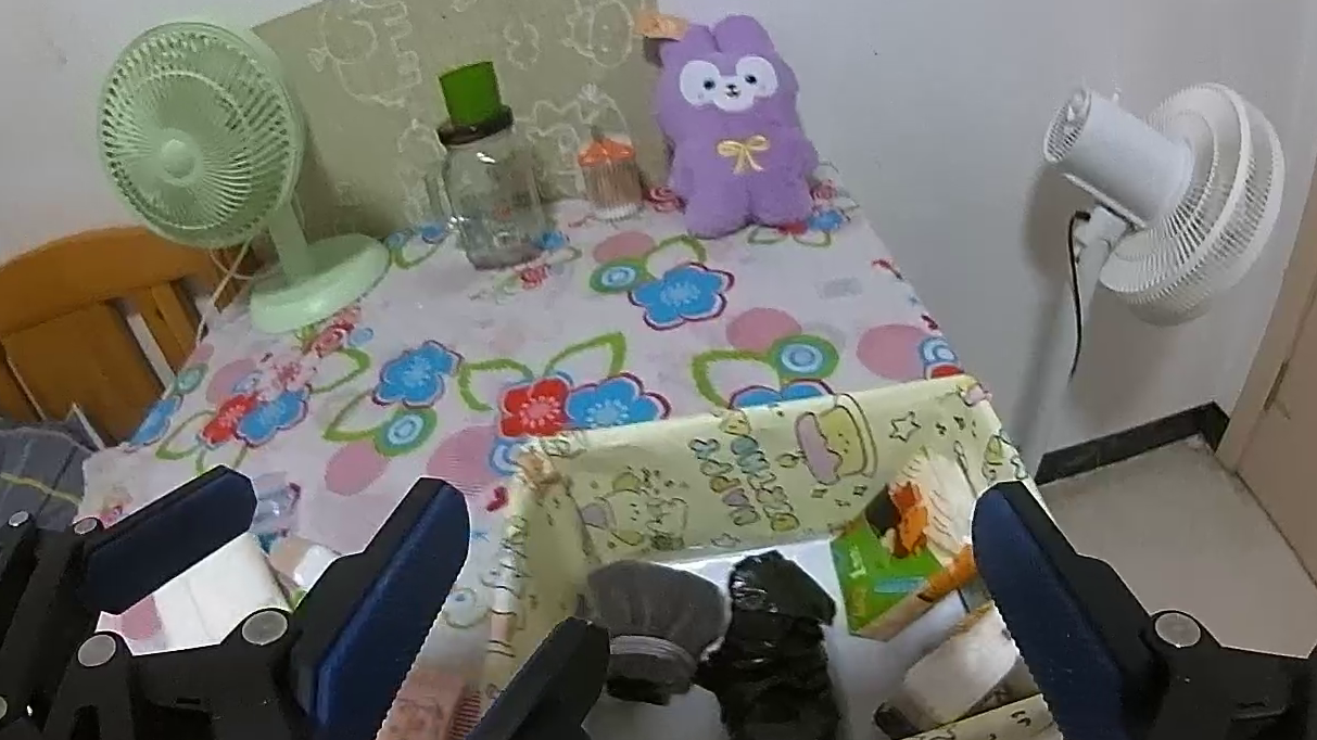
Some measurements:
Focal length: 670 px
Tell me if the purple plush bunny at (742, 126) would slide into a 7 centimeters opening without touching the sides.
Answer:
nope
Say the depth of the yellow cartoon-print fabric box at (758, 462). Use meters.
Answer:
0.279 meters
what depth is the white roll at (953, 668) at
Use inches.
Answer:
7.0 inches
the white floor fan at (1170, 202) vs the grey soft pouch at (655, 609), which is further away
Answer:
the white floor fan
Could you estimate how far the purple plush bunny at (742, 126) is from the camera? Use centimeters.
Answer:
58.8 centimeters
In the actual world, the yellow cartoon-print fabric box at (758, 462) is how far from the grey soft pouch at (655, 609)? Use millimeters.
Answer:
76 millimeters
